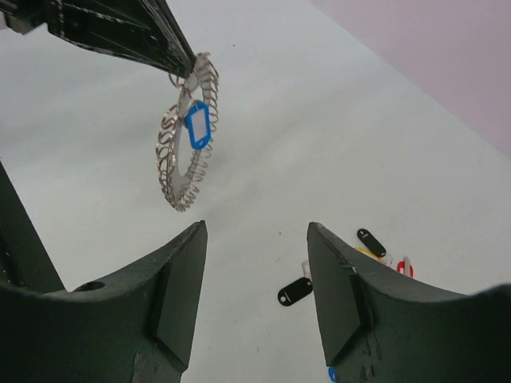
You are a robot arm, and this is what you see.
How much approach distance remains between the fingertips and the black-tagged key seen at (294, 293)? Round it. 6cm
Should the TCP slide left or right to align with the black-tagged key seen at (294, 293)? right
